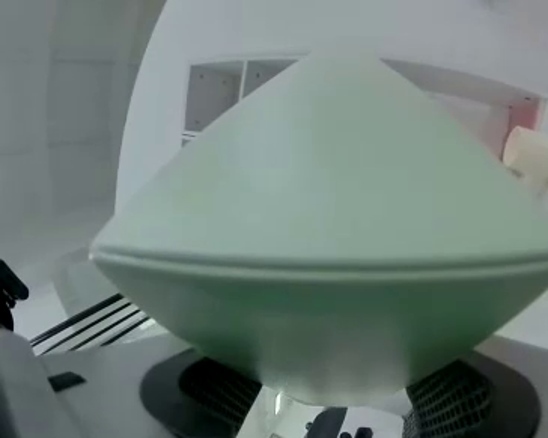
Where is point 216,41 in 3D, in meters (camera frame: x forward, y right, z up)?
(0.969, -0.327, 0.843)

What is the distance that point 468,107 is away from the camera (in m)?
0.475

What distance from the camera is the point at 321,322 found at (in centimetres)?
3.4

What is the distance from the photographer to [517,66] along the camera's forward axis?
1.072 feet

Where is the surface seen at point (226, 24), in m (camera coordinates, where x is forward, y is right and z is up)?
(0.906, -0.276, 0.894)

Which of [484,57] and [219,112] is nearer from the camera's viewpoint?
[484,57]

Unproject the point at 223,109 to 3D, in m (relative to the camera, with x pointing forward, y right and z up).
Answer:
(0.983, -0.240, 0.480)

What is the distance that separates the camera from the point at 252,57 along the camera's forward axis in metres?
0.624

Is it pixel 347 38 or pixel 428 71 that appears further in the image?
pixel 347 38

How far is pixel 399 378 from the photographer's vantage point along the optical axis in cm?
5.4

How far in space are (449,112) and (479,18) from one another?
321mm

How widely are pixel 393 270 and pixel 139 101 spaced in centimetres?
202.3

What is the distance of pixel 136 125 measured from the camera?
5.368ft

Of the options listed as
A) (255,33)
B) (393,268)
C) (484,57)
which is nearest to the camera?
(393,268)

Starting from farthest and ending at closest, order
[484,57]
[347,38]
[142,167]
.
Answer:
[142,167]
[347,38]
[484,57]

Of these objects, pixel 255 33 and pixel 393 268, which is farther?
pixel 255 33

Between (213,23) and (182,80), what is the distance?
0.348 meters

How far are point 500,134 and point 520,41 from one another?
30.5 cm

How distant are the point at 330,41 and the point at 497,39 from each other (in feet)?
1.787

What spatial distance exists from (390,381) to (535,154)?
45.2cm

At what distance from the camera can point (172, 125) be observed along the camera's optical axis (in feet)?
4.337

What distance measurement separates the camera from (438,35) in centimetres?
44.3

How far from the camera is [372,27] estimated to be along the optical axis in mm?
557
